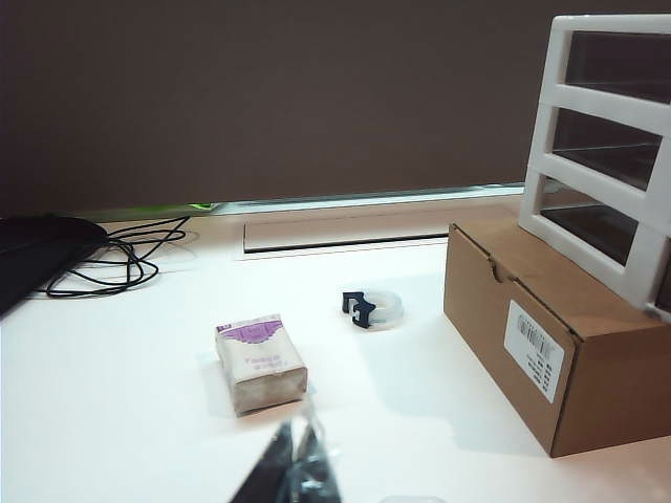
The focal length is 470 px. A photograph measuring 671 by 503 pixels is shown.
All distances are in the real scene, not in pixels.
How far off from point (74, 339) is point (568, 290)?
0.396m

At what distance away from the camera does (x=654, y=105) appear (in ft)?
0.865

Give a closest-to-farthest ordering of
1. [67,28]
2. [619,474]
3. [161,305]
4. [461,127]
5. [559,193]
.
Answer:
[619,474] < [559,193] < [161,305] < [67,28] < [461,127]

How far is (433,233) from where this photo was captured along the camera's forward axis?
0.625 m

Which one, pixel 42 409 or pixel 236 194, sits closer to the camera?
pixel 42 409

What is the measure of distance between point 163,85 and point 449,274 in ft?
1.463

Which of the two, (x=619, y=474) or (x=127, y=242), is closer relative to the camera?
(x=619, y=474)

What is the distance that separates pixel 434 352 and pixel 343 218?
31.5cm

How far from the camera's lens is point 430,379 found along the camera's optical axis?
0.367 metres

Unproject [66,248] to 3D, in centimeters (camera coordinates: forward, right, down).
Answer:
(54.7, -31.7, -0.4)

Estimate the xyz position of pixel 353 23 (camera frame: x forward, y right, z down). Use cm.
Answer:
(61.2, 1.2, -29.4)

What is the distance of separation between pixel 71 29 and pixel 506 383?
61.9 cm

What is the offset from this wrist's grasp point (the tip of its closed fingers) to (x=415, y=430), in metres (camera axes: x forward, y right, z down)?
(0.227, 0.057, 0.082)

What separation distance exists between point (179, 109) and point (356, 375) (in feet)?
1.476

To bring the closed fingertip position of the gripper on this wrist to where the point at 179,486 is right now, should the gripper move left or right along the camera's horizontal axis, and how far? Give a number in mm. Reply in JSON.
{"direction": "left", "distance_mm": 88}

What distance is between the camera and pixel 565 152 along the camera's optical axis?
360 mm

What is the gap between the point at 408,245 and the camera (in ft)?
1.928

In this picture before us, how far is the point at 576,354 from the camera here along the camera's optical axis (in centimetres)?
26.9

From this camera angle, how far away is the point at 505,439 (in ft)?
1.031

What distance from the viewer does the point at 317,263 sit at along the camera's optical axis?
1.792 feet

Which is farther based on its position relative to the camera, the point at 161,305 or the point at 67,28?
the point at 67,28

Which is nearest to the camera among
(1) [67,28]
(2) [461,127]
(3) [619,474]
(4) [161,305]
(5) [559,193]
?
(3) [619,474]

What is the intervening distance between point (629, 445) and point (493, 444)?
0.292 ft

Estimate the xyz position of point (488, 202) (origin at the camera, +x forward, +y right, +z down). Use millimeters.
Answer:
(729, 220, -77)

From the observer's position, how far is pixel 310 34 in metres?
0.611

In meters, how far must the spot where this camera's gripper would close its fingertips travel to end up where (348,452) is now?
0.229

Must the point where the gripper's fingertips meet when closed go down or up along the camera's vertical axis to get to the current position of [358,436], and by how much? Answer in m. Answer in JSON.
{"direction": "down", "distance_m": 0.084}
